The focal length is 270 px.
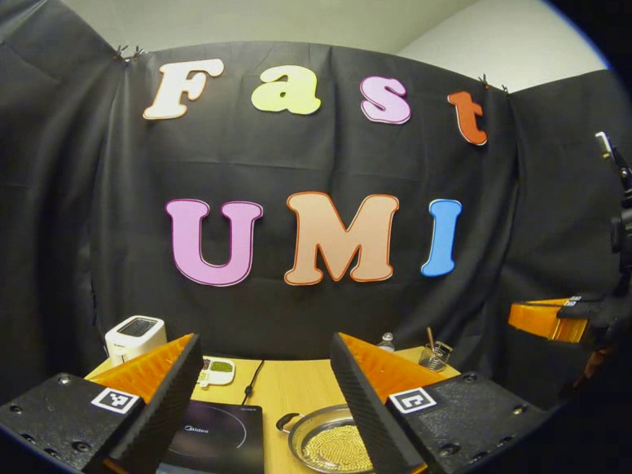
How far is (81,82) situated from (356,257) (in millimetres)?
1167

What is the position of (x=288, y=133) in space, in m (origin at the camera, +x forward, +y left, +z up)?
(0.732, 0.074, 0.354)

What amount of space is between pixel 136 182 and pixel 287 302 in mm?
647

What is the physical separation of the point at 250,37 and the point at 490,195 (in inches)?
74.69

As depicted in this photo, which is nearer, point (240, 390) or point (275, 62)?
point (240, 390)

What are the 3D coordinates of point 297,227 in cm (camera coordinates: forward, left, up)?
(73.2, 5.1, 3.0)

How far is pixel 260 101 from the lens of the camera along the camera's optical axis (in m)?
0.723

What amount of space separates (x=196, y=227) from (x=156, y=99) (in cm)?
56.5

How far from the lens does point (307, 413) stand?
1.651 feet

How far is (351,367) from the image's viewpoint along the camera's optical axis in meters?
0.114

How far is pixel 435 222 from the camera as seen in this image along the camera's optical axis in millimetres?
811

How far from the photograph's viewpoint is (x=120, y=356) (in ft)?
1.492

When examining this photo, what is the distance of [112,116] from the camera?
641mm

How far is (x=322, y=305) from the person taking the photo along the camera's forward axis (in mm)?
778

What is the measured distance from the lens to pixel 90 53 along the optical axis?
426 millimetres

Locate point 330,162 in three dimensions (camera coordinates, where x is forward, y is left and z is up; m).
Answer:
(0.747, -0.048, 0.249)

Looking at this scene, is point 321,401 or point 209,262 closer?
point 321,401

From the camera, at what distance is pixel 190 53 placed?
684 millimetres

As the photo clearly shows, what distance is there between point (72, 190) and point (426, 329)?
135.0 centimetres

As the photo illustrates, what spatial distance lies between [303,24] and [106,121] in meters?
1.799

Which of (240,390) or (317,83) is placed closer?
(240,390)
